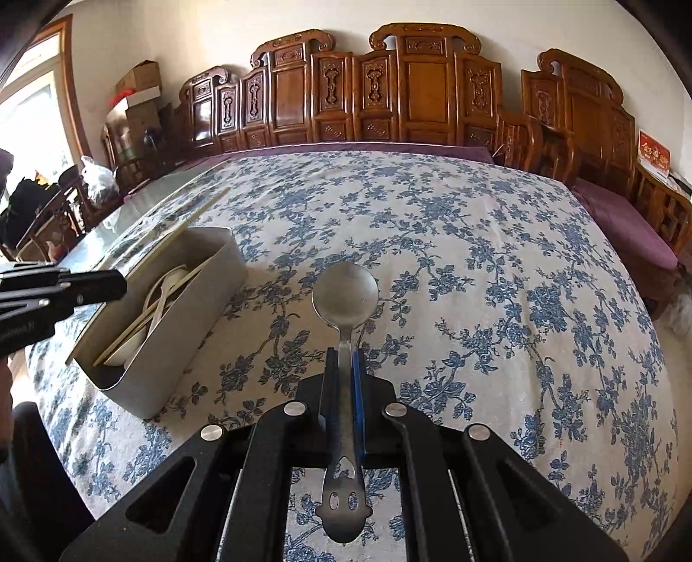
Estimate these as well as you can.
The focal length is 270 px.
dist the surface at (387, 365) to the surface at (382, 336), in mm? Reply in plain English. Answer: Best guess: 28 mm.
Quick one: the surface at (314, 168) or the surface at (470, 360), which is farther out from the camera? Reply in plain English. Answer: It's the surface at (314, 168).
Please tell me the depth of the surface at (387, 365) as seen from the camera. Use mm. Reply in plain English. Answer: The camera is 193 mm from the surface at (387, 365).
